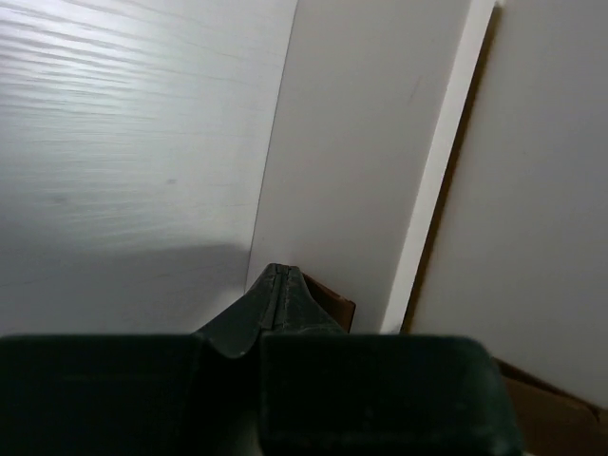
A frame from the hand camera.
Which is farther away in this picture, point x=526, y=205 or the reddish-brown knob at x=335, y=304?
the reddish-brown knob at x=335, y=304
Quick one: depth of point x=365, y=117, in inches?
5.1 inches
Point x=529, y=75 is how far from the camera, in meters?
0.111 meters
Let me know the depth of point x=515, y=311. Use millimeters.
117 millimeters
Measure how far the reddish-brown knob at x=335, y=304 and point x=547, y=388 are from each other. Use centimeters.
7.0 centimeters
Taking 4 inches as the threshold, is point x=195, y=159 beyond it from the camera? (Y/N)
Y
